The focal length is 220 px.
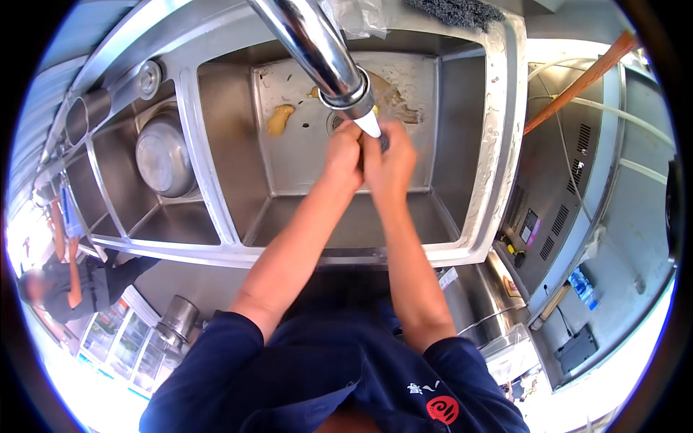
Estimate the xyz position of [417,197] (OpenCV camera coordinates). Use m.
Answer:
(0.218, -0.040, 0.648)

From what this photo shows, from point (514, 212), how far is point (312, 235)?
1.19 m

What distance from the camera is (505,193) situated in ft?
1.20

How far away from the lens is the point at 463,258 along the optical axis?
45.1 centimetres

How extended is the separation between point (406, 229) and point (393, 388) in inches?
8.83

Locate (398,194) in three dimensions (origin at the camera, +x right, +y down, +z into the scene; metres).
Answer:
(0.079, -0.023, 0.323)

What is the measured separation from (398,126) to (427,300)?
276 millimetres

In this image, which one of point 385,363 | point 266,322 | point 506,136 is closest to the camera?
point 385,363

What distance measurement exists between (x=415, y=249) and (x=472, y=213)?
0.18 metres

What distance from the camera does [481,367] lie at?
198 mm

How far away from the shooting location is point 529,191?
1075 mm

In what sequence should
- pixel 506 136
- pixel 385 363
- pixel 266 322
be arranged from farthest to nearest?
pixel 506 136 → pixel 266 322 → pixel 385 363

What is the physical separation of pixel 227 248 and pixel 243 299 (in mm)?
268

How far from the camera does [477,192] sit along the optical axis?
0.38m

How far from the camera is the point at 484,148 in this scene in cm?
33.3

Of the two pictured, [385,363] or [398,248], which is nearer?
[385,363]

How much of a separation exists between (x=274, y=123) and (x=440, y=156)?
0.46 metres

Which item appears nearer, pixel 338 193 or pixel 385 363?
pixel 385 363

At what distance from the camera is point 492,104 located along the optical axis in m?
0.29

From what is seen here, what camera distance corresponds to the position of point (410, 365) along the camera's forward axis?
0.672 feet

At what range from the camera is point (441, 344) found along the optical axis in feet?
0.84

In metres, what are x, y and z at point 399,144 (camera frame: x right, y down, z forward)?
(0.079, -0.095, 0.306)
